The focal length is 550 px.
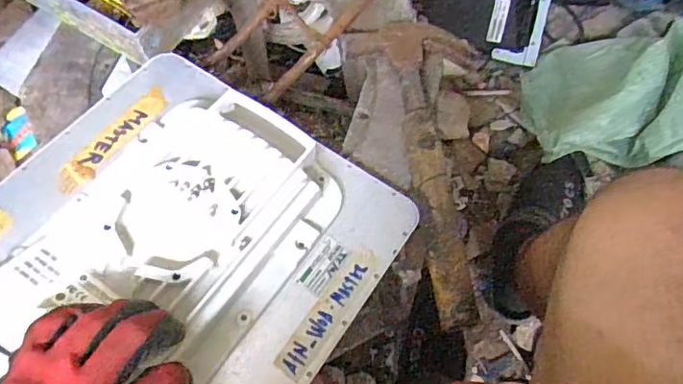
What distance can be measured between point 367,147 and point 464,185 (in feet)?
1.366

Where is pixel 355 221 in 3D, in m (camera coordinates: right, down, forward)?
(0.013, 0.026, 0.476)

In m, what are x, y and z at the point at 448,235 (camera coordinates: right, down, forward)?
(0.089, 0.037, 0.455)

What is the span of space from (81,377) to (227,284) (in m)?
0.120

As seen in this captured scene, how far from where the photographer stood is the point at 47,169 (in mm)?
463

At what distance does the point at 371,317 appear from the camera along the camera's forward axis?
797mm

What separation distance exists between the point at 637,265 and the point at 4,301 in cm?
41.7

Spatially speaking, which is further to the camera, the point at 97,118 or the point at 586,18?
the point at 586,18

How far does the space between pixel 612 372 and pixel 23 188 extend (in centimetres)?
46.2

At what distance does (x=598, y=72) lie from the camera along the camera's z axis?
86.4 centimetres

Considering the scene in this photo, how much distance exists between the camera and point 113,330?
0.329m

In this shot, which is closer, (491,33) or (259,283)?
(259,283)

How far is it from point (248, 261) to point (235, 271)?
12mm

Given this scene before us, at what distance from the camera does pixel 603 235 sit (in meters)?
0.360

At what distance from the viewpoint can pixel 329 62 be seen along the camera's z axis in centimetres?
91.9

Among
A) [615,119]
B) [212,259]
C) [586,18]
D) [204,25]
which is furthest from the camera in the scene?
[586,18]

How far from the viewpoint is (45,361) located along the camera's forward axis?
0.317 metres

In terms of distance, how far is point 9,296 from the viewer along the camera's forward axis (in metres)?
0.374

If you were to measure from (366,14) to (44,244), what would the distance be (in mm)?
392

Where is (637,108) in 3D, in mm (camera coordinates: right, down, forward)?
(447, -126, 827)

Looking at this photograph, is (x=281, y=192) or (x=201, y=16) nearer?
(x=281, y=192)

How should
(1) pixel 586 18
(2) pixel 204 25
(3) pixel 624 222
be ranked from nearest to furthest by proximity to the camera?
(3) pixel 624 222 < (2) pixel 204 25 < (1) pixel 586 18

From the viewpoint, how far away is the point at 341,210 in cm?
47.9
